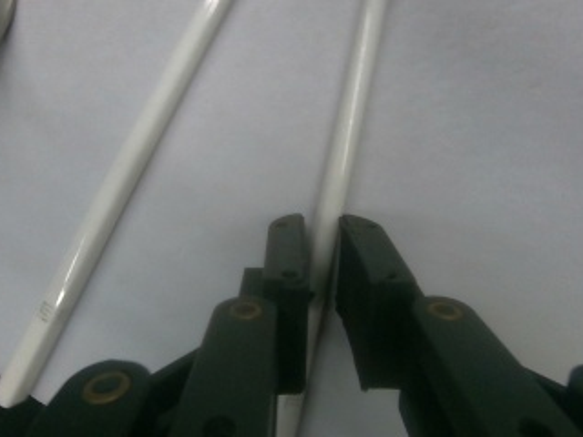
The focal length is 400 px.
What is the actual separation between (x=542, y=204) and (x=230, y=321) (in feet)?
0.298

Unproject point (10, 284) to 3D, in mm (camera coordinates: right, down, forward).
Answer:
(-84, 20, 116)

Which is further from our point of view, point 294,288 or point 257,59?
point 257,59

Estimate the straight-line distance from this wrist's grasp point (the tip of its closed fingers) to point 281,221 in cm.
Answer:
1.5

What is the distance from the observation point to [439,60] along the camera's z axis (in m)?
0.105

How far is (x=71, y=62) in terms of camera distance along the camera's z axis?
4.29 inches

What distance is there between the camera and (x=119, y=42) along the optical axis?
0.354 feet

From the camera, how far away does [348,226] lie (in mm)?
89

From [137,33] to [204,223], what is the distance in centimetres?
5.5

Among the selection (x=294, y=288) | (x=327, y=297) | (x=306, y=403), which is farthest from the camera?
(x=306, y=403)

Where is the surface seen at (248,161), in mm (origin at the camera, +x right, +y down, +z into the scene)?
(-12, -16, 110)

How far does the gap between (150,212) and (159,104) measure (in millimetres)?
30

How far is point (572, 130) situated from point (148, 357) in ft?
0.440

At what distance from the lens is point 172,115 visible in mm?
109

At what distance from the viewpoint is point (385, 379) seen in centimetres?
7.5

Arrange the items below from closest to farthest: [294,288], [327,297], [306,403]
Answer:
[294,288], [327,297], [306,403]

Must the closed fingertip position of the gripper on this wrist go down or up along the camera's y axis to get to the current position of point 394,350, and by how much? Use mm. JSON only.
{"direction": "down", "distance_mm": 18}

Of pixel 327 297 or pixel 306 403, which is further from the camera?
pixel 306 403

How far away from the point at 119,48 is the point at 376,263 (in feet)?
0.297

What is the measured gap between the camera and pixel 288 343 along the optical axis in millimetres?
72

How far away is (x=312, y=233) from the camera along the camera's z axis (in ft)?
0.312

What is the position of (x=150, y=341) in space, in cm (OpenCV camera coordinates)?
(-4.2, 3.6, 11.6)

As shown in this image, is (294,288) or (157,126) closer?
(294,288)

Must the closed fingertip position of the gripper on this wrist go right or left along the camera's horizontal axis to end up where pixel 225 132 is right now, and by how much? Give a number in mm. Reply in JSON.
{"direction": "left", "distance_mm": 25}

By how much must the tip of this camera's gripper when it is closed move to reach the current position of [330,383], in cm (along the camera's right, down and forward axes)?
(0.4, 4.1, 0.2)

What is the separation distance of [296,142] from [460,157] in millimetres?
44

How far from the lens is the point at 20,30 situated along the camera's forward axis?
0.109m
